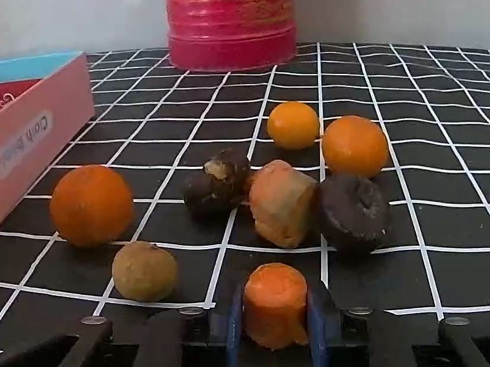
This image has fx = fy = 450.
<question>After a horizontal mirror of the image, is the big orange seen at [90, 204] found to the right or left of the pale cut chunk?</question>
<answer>Right</answer>
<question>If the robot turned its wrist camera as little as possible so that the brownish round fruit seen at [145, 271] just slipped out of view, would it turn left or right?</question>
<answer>Right</answer>
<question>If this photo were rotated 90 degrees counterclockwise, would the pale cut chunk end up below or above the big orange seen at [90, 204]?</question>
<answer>Above</answer>
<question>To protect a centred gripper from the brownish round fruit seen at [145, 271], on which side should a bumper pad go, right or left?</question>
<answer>Left</answer>
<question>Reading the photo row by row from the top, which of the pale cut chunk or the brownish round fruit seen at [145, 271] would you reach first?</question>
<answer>The pale cut chunk</answer>
